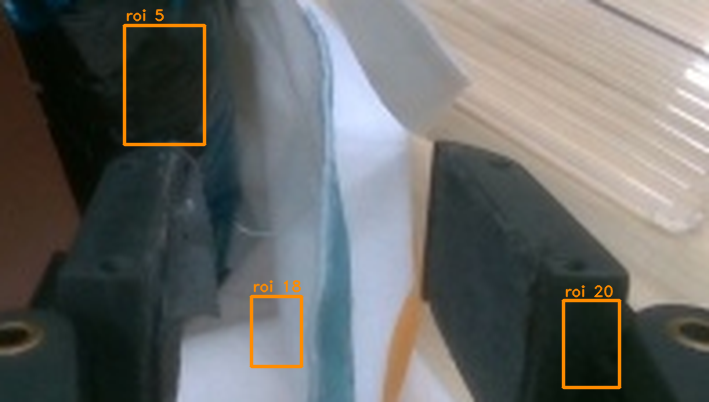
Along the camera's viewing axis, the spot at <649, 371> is 7.0cm out.
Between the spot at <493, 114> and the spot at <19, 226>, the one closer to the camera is the spot at <19, 226>.
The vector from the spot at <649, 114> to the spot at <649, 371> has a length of 27.7cm.
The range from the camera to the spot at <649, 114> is 32.8cm.
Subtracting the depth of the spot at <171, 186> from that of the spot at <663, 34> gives 26.3cm.
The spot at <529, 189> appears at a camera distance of 9.0cm.
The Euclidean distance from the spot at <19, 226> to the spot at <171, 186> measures 8.7cm.
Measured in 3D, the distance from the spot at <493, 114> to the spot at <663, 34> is 8.8cm.
